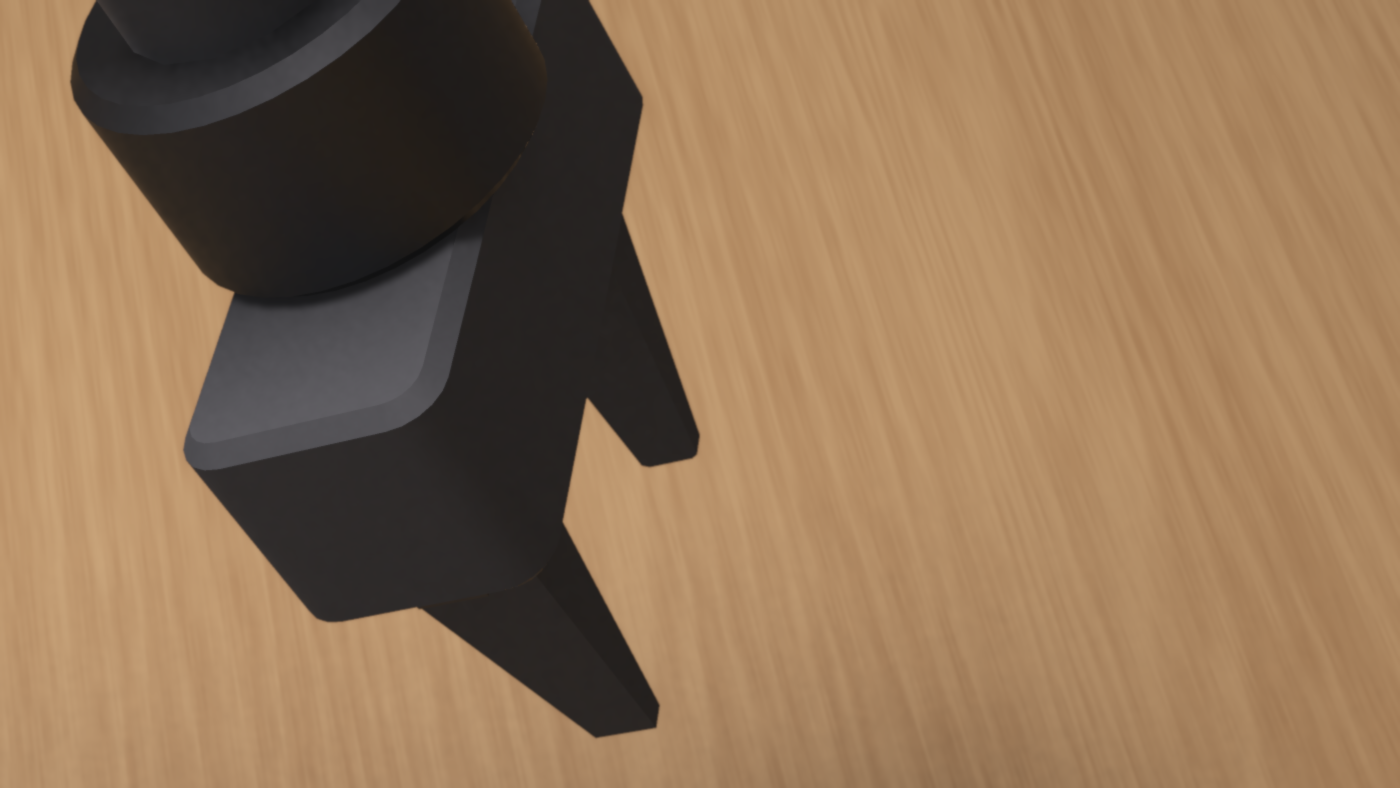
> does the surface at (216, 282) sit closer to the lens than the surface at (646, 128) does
yep
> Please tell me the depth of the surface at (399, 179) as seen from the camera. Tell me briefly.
The surface at (399, 179) sits 381 millimetres from the camera.
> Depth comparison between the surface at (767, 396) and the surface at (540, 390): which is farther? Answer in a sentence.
Seen from the camera, of the surface at (767, 396) and the surface at (540, 390) the further one is the surface at (767, 396).
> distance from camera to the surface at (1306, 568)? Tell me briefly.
The surface at (1306, 568) is at a depth of 752 millimetres.
